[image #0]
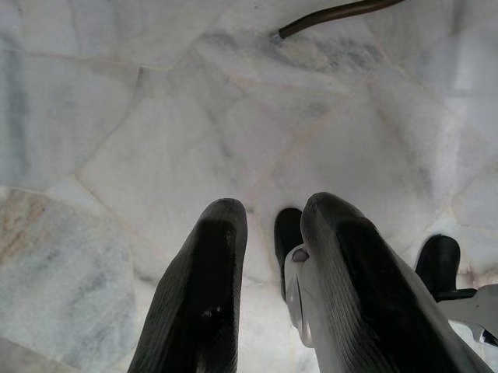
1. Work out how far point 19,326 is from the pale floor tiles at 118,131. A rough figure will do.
About 0.47 m
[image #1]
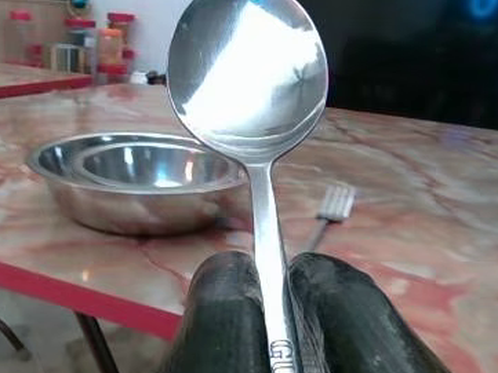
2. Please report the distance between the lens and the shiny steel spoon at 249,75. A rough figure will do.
About 0.13 m
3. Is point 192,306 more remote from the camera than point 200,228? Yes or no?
No
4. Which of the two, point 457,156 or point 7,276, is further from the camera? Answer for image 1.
Point 457,156
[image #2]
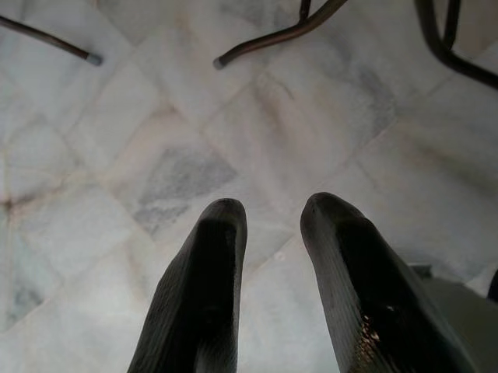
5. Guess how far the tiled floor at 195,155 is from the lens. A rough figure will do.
About 0.72 m
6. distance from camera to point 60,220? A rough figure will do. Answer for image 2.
About 0.78 m
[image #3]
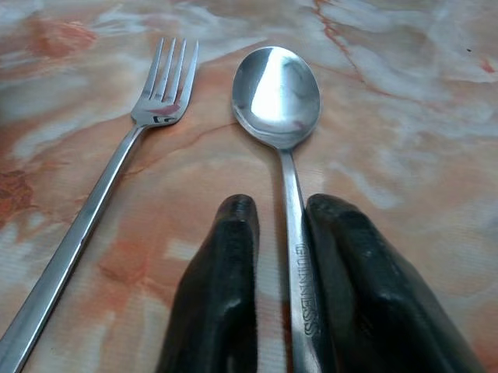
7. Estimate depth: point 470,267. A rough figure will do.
About 0.11 m
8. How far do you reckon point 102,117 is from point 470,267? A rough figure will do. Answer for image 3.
About 0.16 m
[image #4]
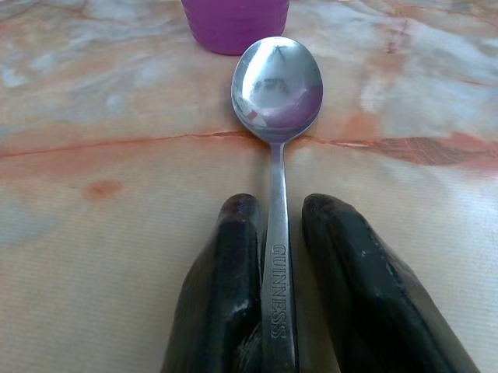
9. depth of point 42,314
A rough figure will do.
About 0.09 m
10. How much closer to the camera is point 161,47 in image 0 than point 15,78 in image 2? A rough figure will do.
0.16 m
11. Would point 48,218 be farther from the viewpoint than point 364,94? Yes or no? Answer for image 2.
Yes
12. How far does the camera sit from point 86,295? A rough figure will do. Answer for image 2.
About 0.74 m
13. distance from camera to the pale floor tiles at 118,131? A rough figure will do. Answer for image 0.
About 0.69 m
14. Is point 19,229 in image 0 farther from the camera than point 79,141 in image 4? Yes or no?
Yes
